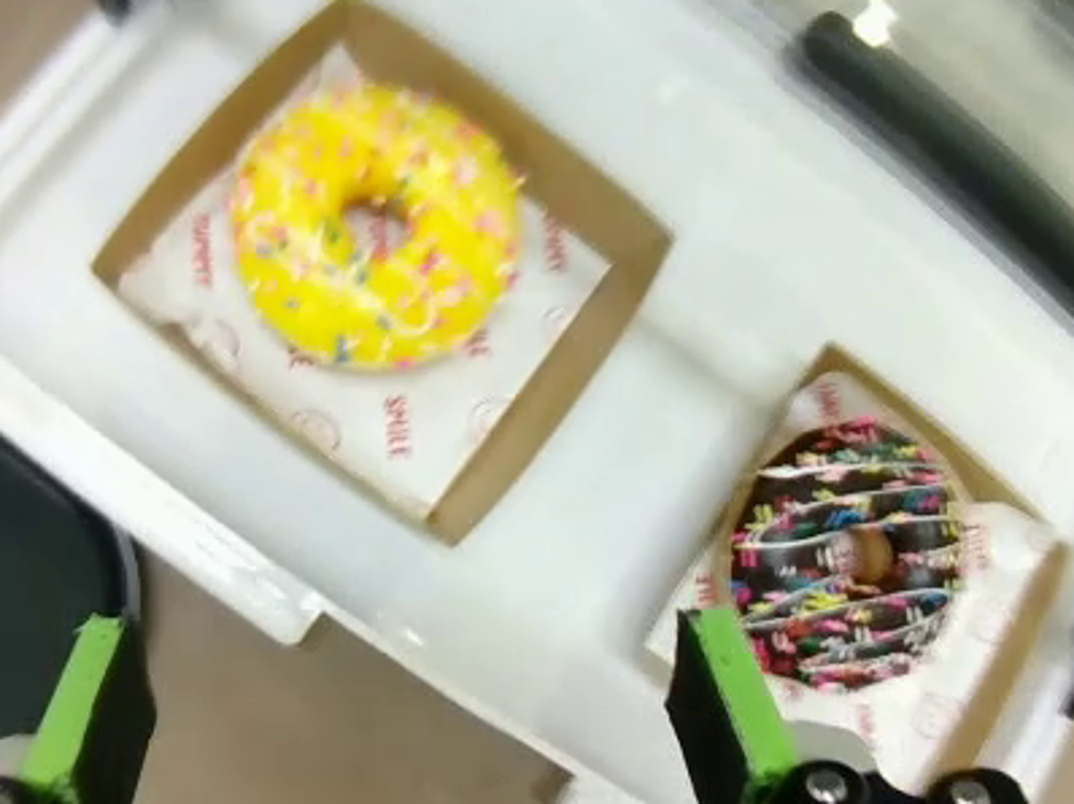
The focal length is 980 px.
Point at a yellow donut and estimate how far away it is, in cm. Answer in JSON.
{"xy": [384, 147], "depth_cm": 30.0}
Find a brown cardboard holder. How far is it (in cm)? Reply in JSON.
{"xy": [384, 44], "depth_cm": 32.3}
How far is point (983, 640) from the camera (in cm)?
32.8
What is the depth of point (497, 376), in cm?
32.9
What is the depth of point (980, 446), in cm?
36.1
